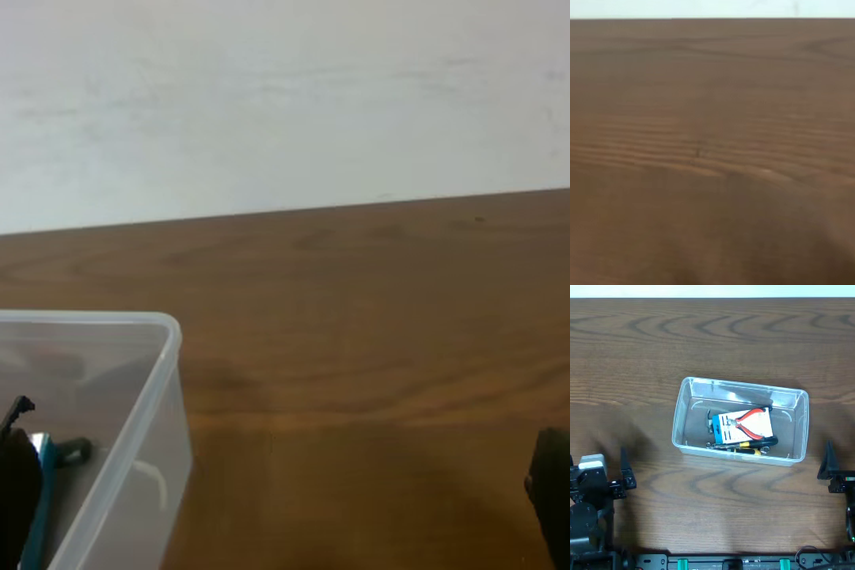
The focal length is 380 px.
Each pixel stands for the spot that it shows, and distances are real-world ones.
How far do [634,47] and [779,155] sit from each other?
32.3 centimetres

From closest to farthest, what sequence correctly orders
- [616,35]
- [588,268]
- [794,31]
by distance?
[588,268]
[794,31]
[616,35]

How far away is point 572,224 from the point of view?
32.4cm

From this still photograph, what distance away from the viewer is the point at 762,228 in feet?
0.963

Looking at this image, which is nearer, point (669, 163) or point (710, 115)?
point (669, 163)

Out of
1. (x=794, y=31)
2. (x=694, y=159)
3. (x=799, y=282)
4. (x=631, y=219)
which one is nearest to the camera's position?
(x=799, y=282)

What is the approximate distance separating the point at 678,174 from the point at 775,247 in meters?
0.116

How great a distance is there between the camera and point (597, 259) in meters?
0.294

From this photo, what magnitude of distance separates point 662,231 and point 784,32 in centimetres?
37.0

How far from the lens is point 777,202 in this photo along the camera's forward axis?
0.310 metres

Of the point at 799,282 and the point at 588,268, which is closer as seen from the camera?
the point at 799,282

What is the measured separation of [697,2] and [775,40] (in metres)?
0.151

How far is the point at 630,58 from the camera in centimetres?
54.4

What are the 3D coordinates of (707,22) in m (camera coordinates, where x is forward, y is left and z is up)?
(0.611, 0.008, 0.195)

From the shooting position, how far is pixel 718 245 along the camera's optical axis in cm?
28.8

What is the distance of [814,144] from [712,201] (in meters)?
0.114

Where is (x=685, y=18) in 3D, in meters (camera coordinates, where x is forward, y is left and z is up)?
(0.630, 0.045, 0.207)

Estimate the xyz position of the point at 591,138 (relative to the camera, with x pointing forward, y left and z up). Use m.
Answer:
(0.411, 0.125, 0.005)

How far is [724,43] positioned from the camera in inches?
21.43

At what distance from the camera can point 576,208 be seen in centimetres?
33.7

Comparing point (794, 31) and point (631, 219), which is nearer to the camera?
point (631, 219)

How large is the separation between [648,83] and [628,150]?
0.127 metres

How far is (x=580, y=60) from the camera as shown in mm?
559
